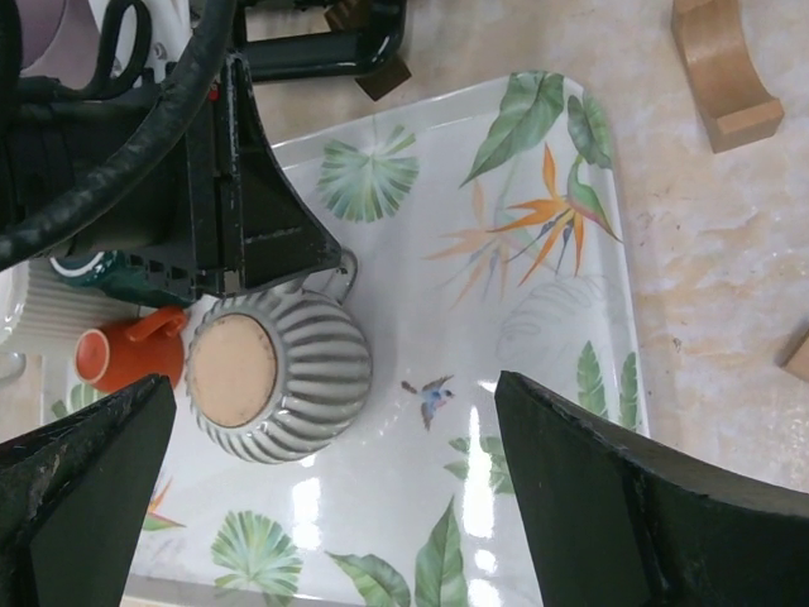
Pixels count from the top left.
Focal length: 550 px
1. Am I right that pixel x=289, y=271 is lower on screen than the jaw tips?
no
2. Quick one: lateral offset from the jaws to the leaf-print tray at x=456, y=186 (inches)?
right 2.7
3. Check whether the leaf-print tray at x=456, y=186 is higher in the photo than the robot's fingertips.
yes
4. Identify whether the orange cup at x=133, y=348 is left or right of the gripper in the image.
left
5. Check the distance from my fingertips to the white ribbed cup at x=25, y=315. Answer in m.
0.295
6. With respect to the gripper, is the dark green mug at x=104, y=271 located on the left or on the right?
left
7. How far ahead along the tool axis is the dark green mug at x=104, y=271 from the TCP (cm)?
15.3
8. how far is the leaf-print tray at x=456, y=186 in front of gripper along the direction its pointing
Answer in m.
0.185
